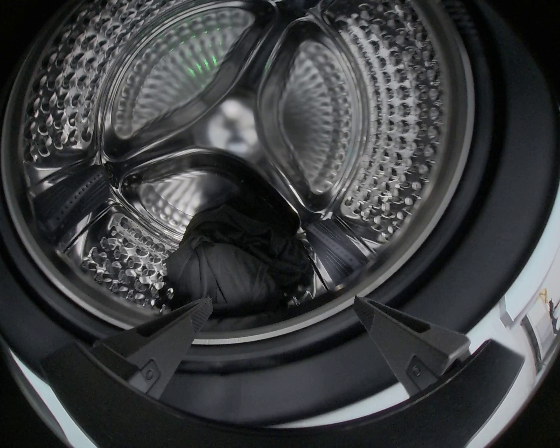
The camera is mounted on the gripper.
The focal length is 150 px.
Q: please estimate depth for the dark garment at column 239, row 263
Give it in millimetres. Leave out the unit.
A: 224
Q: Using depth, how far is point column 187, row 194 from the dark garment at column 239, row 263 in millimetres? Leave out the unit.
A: 156
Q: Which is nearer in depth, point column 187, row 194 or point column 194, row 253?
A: point column 194, row 253
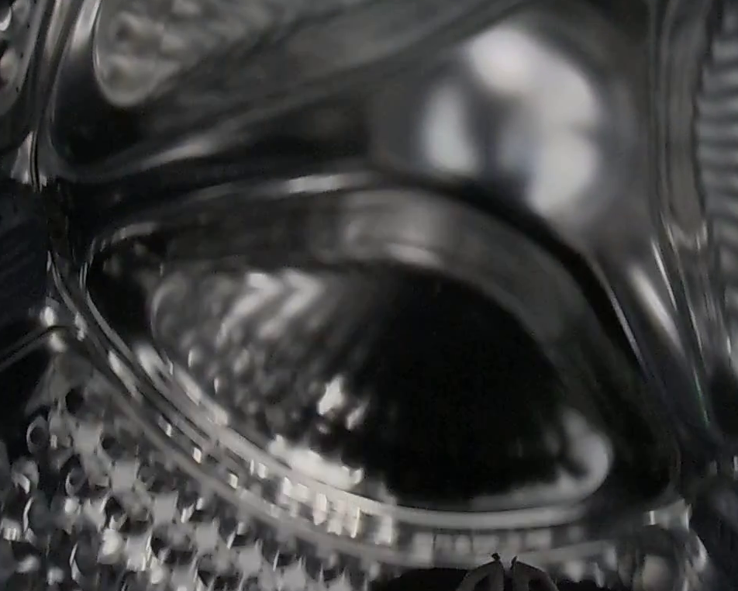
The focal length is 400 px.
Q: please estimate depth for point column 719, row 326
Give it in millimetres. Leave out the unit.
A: 157
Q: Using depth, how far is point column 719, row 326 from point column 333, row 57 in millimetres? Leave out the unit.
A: 223
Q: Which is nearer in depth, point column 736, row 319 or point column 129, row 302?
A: point column 736, row 319
